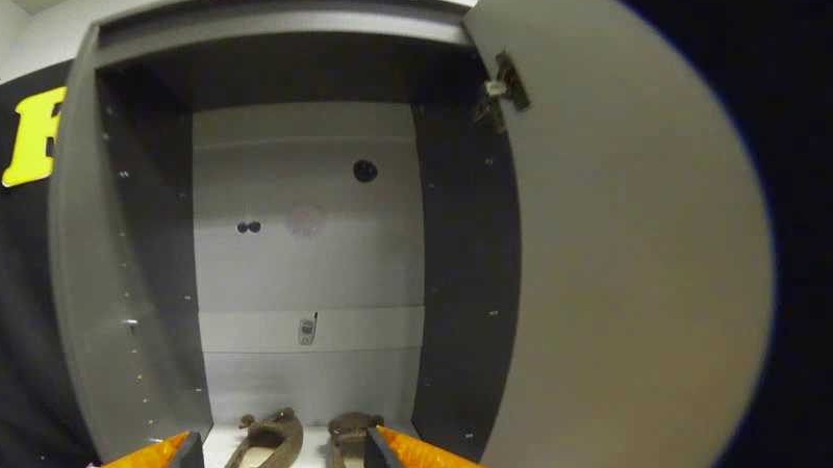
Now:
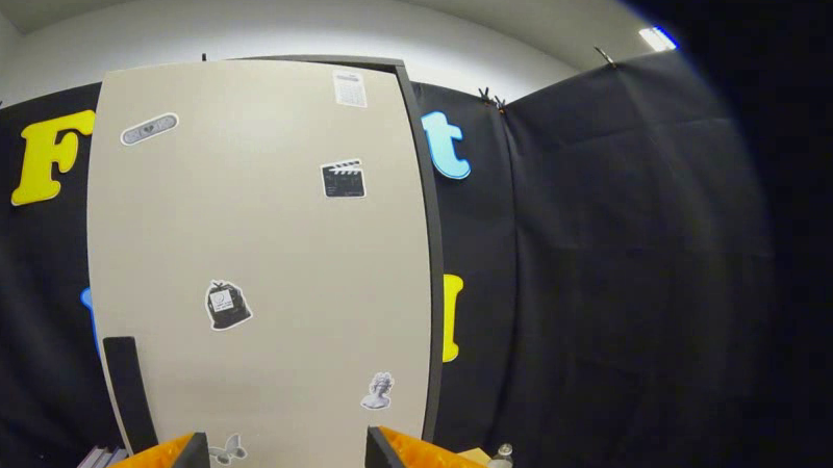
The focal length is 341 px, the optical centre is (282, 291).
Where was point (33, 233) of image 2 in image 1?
[25, 216]
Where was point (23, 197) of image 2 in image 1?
[15, 176]
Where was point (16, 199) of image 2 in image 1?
[7, 179]
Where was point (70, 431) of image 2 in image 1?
[67, 431]
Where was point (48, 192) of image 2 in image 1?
[41, 170]
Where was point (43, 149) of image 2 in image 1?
[37, 123]
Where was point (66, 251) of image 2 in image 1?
hidden
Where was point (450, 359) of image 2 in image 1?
hidden
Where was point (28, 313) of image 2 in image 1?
[20, 305]
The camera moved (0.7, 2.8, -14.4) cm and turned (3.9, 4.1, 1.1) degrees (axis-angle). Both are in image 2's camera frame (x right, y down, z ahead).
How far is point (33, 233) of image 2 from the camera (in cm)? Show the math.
In image 1: (25, 216)
Lens distortion: too large to triangulate
Depth ≈ 79.8 cm
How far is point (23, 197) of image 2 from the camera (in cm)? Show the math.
In image 1: (15, 176)
Lens distortion: too large to triangulate
Depth ≈ 78.7 cm
